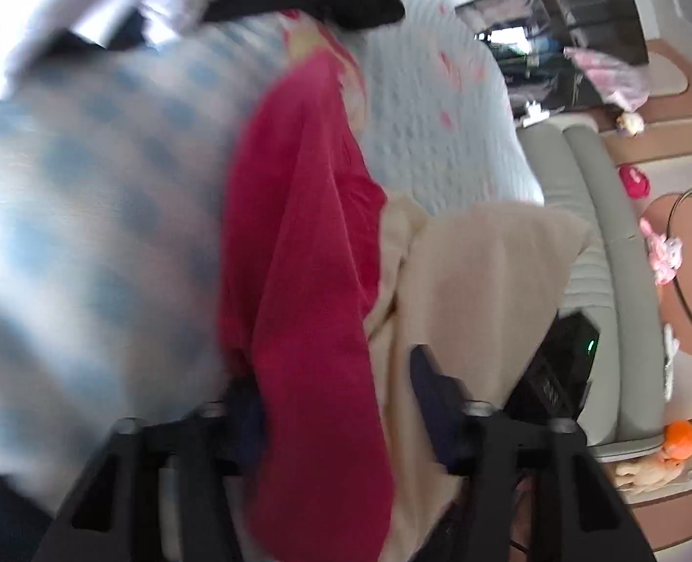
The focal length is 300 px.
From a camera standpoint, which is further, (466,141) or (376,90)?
(466,141)

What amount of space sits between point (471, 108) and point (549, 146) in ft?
2.673

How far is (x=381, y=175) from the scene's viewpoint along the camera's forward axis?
0.251m

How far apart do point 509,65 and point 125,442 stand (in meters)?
2.405

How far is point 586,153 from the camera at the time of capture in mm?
1007

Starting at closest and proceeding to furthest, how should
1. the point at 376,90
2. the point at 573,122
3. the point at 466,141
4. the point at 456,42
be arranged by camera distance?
the point at 376,90
the point at 466,141
the point at 456,42
the point at 573,122

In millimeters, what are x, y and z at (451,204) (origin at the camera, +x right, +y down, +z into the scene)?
(140, -101, 375)

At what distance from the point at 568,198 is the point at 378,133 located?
117.3 centimetres

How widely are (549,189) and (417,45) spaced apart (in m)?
0.923

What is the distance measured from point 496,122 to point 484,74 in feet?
0.764

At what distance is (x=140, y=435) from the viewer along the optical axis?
2.53 inches

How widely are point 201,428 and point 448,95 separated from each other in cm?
68.1

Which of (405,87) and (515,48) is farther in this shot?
(515,48)

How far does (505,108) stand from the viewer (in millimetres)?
897

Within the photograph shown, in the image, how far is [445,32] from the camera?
640mm

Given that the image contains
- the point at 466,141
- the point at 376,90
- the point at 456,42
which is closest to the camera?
the point at 376,90

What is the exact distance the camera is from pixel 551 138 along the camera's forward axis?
111.6 centimetres

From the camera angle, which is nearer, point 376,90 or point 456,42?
point 376,90

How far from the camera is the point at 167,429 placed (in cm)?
7.0

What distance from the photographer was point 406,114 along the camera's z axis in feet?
1.079

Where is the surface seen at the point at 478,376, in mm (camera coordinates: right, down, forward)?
(70, 51, 144)

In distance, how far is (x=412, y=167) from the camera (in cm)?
30.4

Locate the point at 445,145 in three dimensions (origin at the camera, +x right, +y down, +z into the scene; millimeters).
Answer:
(155, -209, 416)
